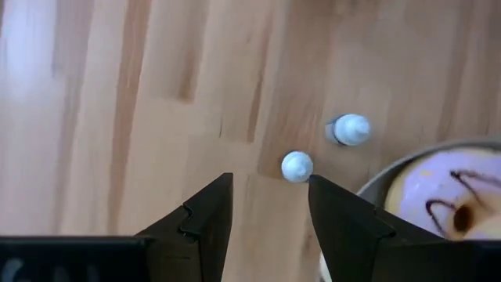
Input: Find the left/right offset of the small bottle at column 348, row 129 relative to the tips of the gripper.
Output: 4.0 cm to the right
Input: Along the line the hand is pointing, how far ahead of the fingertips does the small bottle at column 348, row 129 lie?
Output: roughly 3.1 cm
